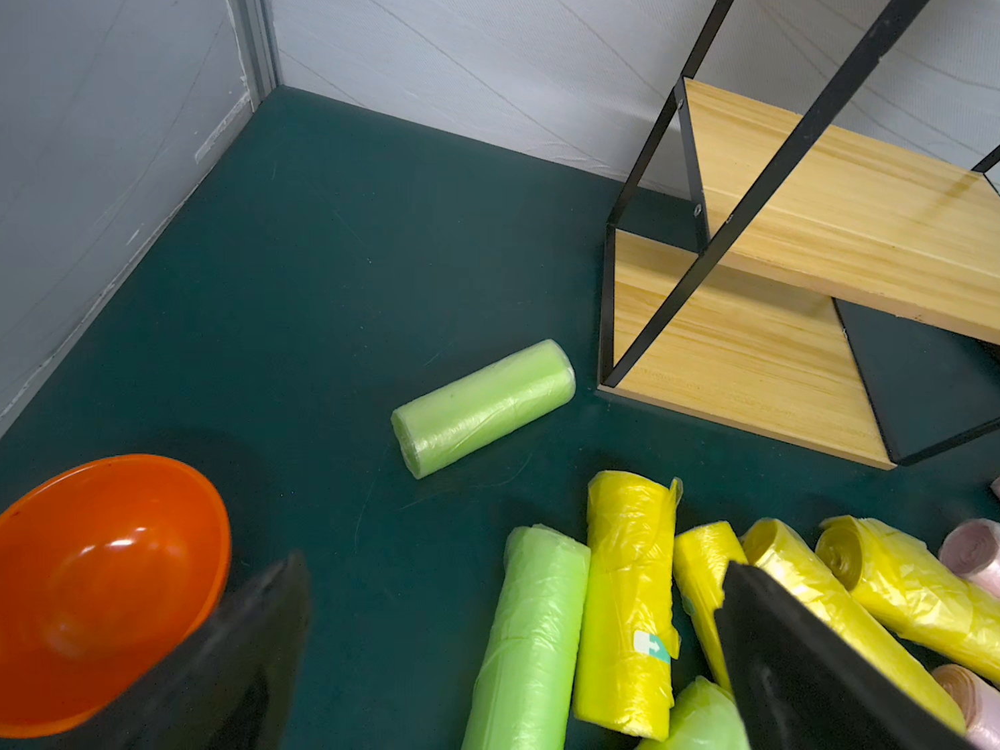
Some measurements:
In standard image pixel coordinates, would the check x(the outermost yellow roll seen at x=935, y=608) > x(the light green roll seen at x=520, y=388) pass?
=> Yes.
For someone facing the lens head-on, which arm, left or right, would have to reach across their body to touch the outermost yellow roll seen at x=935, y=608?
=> Right.
